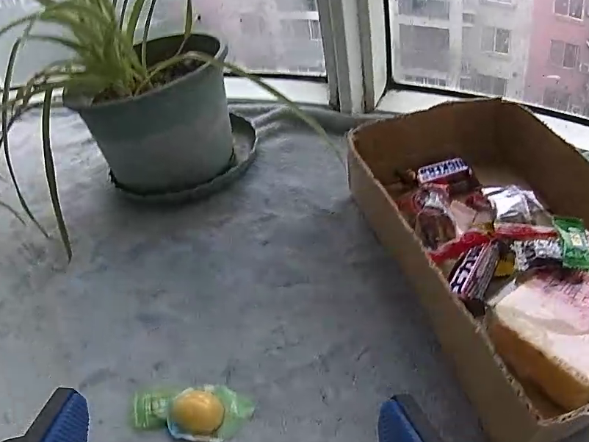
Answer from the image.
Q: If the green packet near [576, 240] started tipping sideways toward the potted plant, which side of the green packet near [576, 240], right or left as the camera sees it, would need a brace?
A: left
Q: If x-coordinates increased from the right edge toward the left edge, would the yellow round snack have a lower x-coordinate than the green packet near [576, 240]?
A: no
